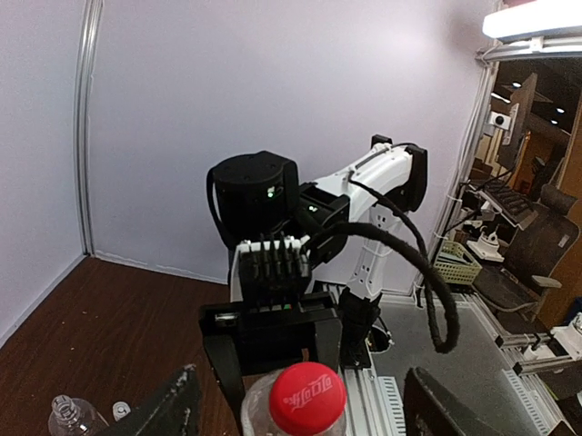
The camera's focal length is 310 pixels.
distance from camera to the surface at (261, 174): 9.1 in
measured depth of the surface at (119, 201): 29.5 in
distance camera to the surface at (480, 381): 22.7 in
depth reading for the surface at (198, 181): 29.0 in
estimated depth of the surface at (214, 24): 23.1 in
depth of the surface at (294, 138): 27.6 in
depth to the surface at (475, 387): 22.1 in
